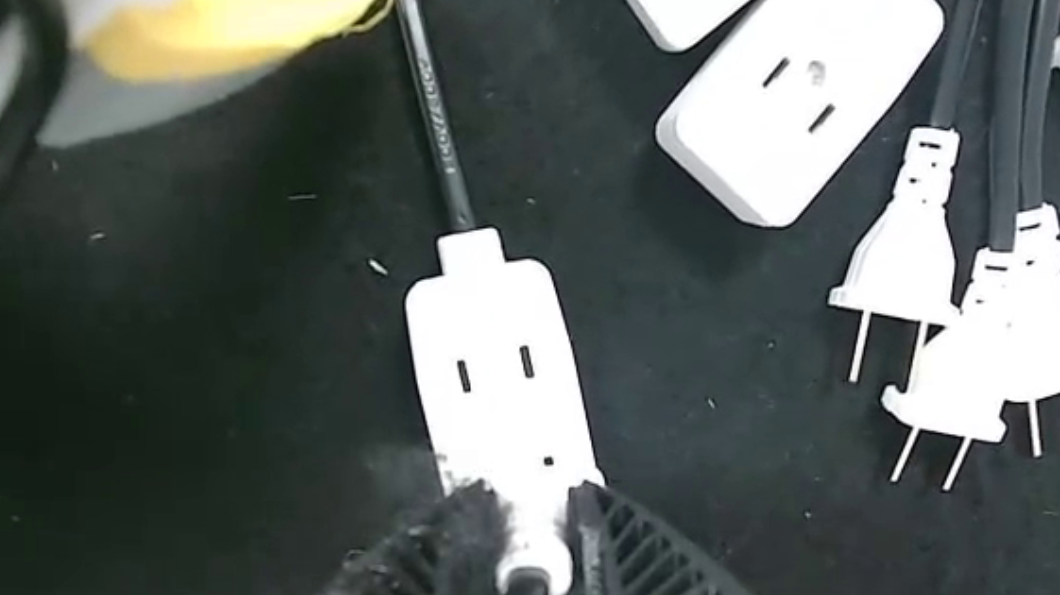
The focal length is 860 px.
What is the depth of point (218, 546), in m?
0.176
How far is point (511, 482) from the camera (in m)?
0.157
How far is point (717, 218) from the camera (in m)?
0.175
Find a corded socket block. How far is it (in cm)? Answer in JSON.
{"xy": [773, 116], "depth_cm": 15.2}
